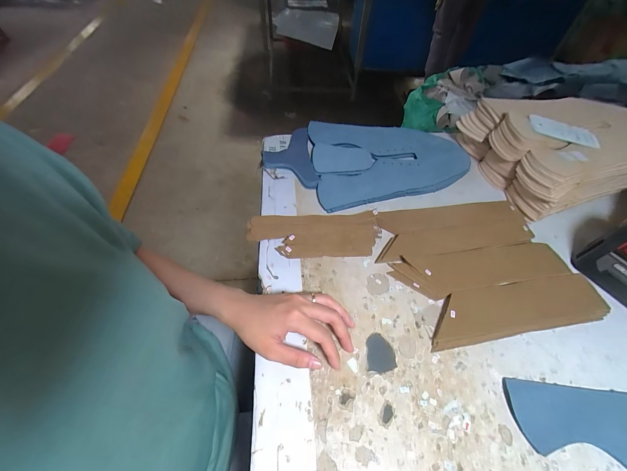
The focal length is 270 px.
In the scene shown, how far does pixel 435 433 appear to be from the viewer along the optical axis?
10.81 inches

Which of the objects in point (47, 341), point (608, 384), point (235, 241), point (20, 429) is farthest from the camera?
point (235, 241)

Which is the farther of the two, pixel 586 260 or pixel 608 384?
pixel 586 260

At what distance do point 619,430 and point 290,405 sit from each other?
1.121 feet

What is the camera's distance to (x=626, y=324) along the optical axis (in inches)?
13.83

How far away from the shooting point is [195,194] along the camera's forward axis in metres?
1.640

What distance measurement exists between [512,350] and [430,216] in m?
0.201

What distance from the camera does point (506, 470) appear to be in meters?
0.261

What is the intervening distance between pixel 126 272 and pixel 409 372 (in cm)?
30.1

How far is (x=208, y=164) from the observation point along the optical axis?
174.6cm

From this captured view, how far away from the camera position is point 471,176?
491mm

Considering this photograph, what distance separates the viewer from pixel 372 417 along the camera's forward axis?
0.280m

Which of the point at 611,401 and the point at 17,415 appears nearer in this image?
the point at 17,415

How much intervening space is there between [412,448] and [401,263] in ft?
0.675

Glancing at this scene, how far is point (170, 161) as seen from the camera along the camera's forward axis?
1788mm

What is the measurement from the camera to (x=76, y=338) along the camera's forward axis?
6.31 inches

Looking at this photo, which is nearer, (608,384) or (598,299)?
(608,384)

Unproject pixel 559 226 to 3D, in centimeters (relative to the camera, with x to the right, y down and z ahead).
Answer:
(39.9, -1.4, 43.5)

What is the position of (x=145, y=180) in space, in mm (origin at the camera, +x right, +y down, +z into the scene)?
(-1070, -350, 1713)

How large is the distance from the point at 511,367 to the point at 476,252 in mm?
146

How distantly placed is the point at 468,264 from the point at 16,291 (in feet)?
1.438

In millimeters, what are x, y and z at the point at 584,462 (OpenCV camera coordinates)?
(269, 225, 267)

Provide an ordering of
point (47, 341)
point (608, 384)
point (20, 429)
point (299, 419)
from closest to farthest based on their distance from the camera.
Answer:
point (20, 429)
point (47, 341)
point (299, 419)
point (608, 384)
